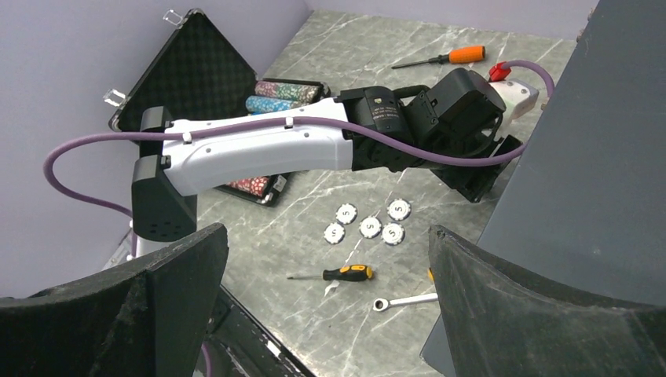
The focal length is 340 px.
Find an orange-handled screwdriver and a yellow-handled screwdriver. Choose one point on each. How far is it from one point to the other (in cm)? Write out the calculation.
Orange-handled screwdriver: pixel (470, 54), depth ≈ 64.1 cm
Yellow-handled screwdriver: pixel (356, 272), depth ≈ 53.4 cm
Difference in the image plane ≈ 44.4 cm
Depth difference = 64.1 - 53.4 = 10.7 cm
Distance = √(difference in the image plane² + depth difference²) = √(44.4² + 10.7²) = 45.7 cm
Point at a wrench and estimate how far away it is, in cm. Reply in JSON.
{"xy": [382, 304], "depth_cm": 52.1}
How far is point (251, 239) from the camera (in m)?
0.679
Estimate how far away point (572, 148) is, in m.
0.207
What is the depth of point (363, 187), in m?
0.628
